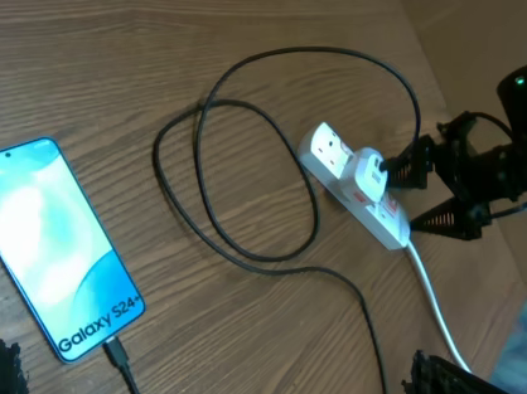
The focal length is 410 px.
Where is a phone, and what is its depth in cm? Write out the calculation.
Location: (24, 194)
Opposite edges: (0, 152), (108, 338)
Size in the image = sqrt((108 - 0)^2 + (338 - 152)^2) = 215 px
Real size ≈ 15.6 cm
Depth = focal length * real size / size in the image = 410 * 15.6 / 215 = 29.7 cm
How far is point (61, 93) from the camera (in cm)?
33.7
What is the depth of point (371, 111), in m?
0.63
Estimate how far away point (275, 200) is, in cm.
45.9
